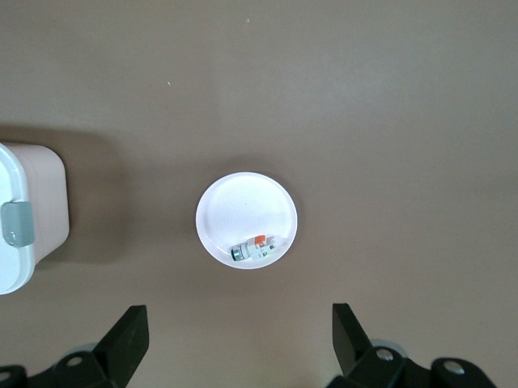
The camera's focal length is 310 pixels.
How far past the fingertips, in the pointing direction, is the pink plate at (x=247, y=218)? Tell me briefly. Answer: Close to 16.3 inches.
